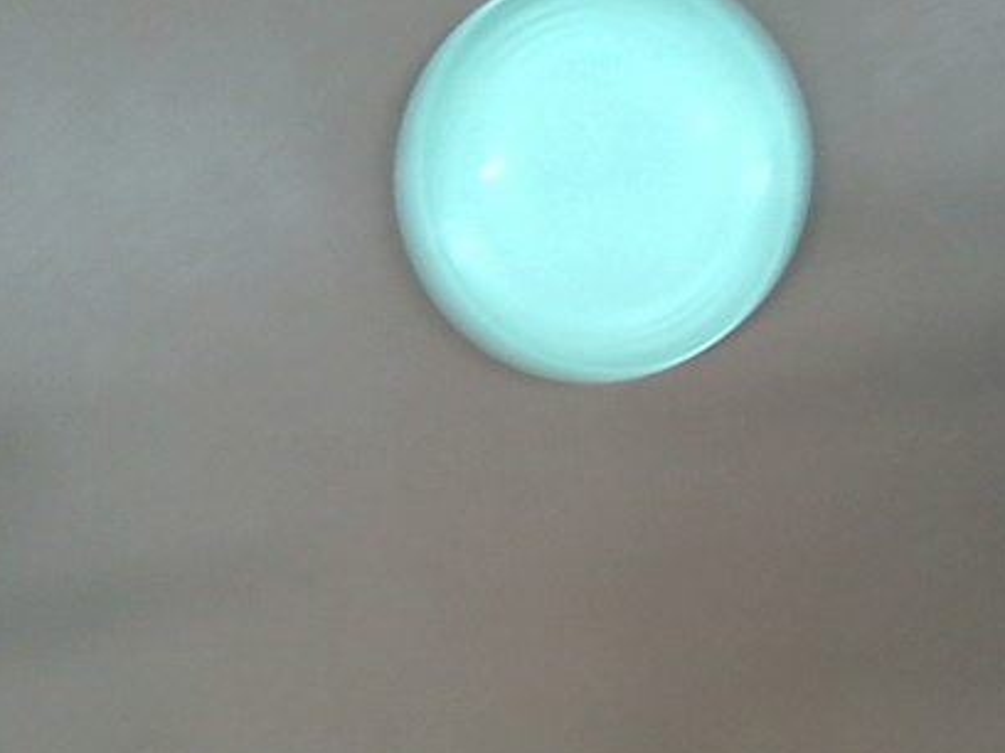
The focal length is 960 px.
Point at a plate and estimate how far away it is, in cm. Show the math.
Pixel: (609, 161)
Edges: (397, 171), (809, 171)
Apparent size = 809 - 397 = 412 px
Physical size ≈ 20.5 cm
Distance = focal length * physical size / apparent size = 960 * 20.5 / 412 = 47.8 cm
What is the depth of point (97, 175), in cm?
49.1
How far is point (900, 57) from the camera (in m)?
0.486
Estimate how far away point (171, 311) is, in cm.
51.3
